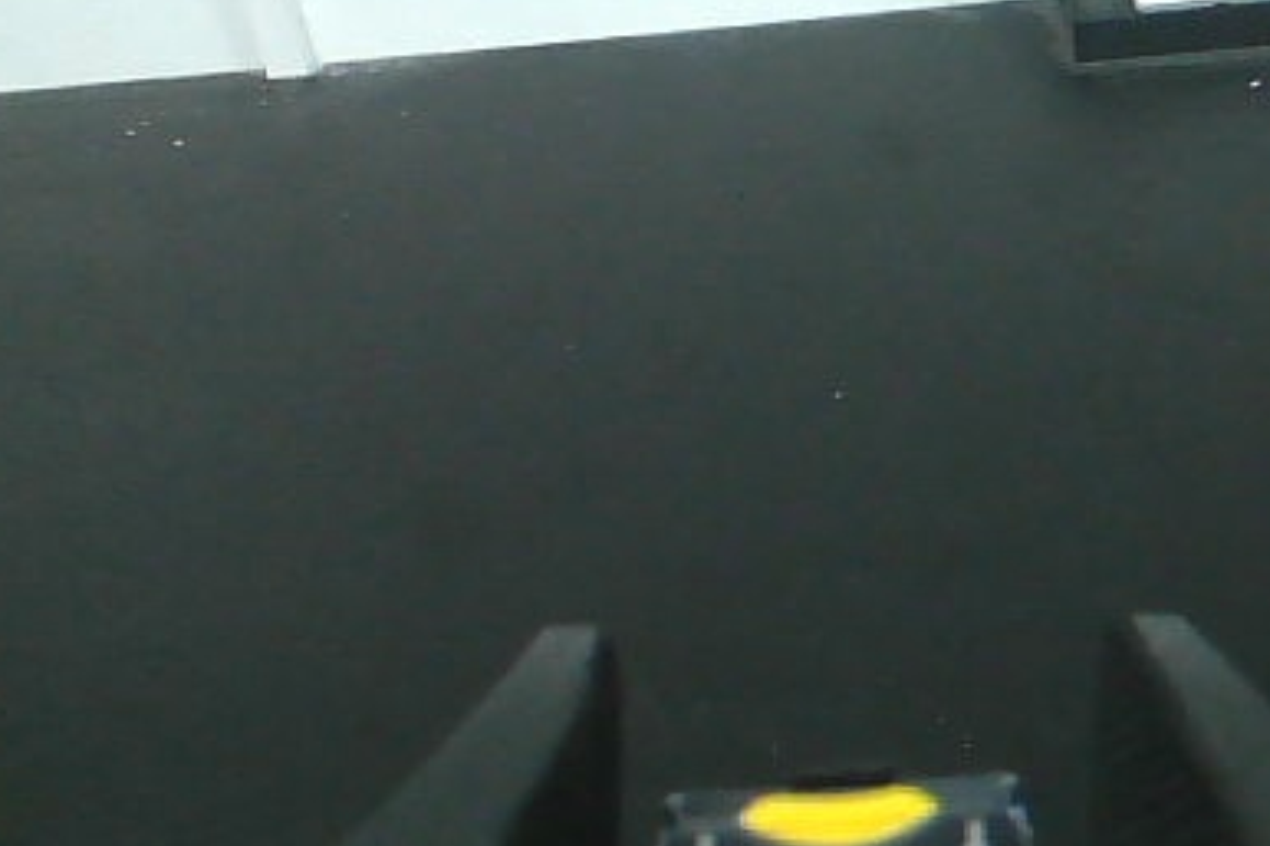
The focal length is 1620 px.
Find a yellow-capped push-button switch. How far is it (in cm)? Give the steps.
Pixel: (847, 818)
Edges: (745, 826), (932, 813)
Apparent size = √((932 - 745)² + (826 - 813)²) = 187 px
Real size ≈ 1.2 cm
Depth = focal length × real size / apparent size = 1620 × 1.2 / 187 = 10.4 cm
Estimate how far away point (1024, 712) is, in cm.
48.2
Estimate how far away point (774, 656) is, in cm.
51.0
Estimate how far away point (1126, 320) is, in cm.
64.2
